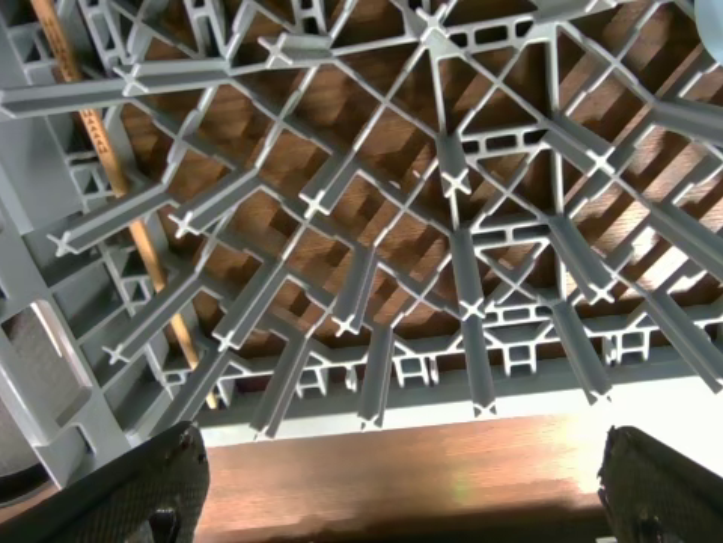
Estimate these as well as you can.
Q: Depth-wise, point (110, 487) or point (565, 36): which comes first?
A: point (110, 487)
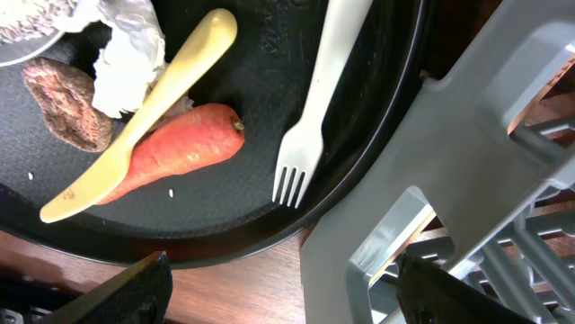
Q: Depth-wise, the white fork at pixel (309, 107) or the large round black tray at pixel (260, 207): which comes first?
A: white fork
